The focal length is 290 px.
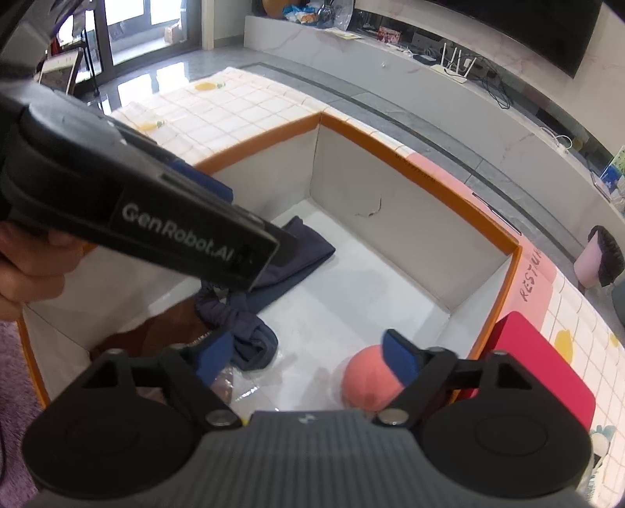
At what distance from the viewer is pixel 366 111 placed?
1.333 metres

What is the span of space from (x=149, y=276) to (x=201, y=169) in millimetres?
98

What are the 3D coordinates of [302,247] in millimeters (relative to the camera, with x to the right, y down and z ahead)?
(-5, -15, 271)

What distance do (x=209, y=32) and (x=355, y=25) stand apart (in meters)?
1.167

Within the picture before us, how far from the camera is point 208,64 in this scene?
1626 mm

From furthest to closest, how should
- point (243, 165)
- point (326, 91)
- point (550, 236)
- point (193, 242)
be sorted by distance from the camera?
point (326, 91) → point (550, 236) → point (243, 165) → point (193, 242)

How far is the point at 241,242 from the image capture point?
0.098 meters

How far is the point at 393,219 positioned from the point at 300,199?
11.1cm

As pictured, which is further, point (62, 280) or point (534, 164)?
point (534, 164)

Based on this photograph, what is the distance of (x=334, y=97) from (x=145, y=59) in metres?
1.586

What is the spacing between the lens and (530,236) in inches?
38.69

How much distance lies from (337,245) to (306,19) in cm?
196.3

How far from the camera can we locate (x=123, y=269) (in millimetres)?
184

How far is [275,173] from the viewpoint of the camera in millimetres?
257

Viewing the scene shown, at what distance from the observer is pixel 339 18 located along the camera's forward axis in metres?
1.404

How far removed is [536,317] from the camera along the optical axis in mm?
275

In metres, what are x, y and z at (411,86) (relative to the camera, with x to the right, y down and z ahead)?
(0.553, -0.952, 1.302)

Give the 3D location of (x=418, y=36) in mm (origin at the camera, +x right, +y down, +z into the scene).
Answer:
(650, -1336, 1245)

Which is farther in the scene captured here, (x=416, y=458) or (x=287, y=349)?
(x=287, y=349)

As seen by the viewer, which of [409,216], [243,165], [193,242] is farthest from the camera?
[409,216]

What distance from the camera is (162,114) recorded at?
42.0 cm

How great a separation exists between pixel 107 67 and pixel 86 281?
2.350m
